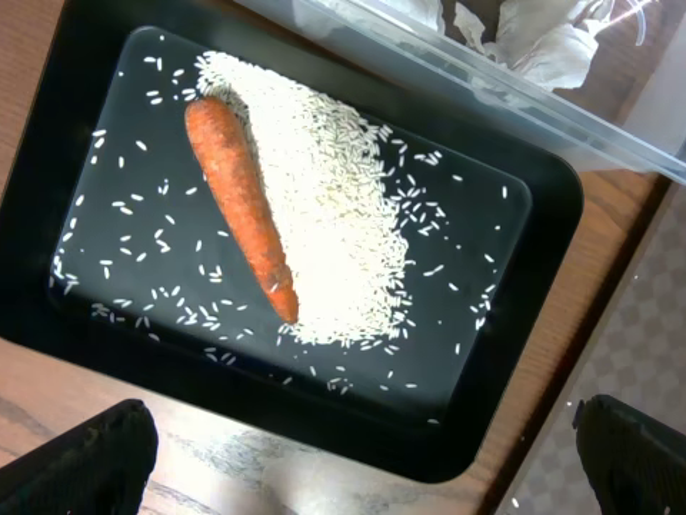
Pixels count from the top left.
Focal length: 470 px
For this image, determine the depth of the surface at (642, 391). approximately 11.3 in
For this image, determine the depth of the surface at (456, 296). approximately 11.0 in
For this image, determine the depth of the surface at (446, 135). approximately 10.3 in
